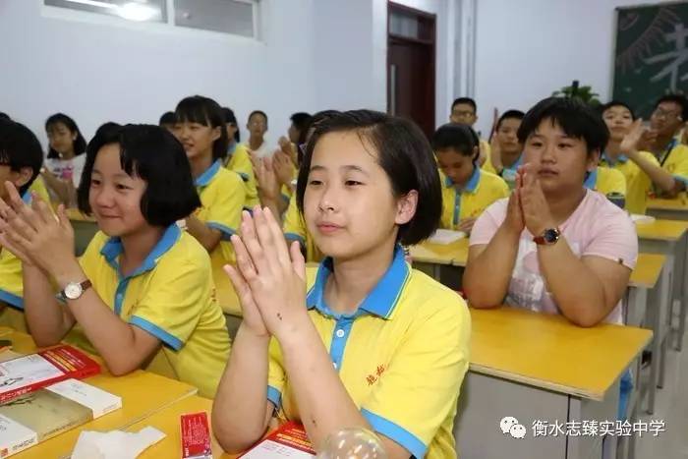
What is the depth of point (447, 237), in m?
3.012
